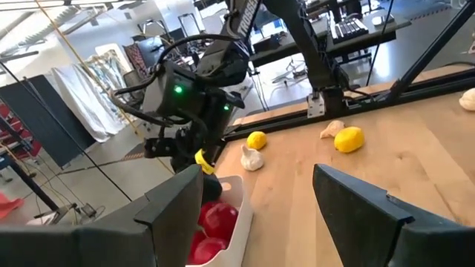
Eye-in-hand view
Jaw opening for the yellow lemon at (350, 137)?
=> Approximately 0.063 m
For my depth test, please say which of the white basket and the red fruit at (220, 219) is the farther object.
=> The white basket
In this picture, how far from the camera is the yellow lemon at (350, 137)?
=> Approximately 0.518 m
